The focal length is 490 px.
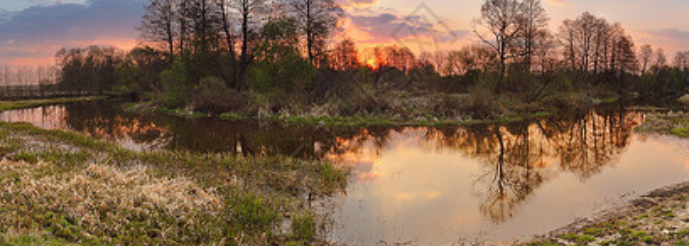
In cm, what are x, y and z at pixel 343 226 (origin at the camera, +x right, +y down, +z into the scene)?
(1, 256, 1231)

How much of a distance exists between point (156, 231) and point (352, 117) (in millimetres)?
27338

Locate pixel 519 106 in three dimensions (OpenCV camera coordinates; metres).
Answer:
(16.38, -1.54, 45.17)

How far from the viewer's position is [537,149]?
24.9 meters

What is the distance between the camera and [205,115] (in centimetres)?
4338

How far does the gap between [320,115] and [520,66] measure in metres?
27.3

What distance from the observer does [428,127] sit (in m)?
34.7

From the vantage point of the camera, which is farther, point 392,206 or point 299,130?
point 299,130

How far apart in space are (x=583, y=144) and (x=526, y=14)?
30.9 m

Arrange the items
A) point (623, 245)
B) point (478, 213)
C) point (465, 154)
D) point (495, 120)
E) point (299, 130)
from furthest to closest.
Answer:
point (495, 120) → point (299, 130) → point (465, 154) → point (478, 213) → point (623, 245)

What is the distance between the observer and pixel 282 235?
11.4 meters

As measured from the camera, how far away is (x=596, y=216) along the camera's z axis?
13.0m

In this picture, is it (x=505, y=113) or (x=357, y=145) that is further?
(x=505, y=113)

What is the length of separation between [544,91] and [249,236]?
1871 inches

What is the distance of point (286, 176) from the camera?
55.7 ft

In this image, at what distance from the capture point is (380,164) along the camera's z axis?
2055 centimetres

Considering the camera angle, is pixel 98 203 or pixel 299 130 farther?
pixel 299 130

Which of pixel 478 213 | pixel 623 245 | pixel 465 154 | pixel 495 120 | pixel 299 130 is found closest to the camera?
pixel 623 245

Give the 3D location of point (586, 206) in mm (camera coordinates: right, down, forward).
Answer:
(7045, 2405, 14099)

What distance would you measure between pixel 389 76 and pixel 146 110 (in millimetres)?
31257

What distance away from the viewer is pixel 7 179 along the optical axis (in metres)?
13.7

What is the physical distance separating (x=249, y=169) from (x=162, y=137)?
13.4 meters

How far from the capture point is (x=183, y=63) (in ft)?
162
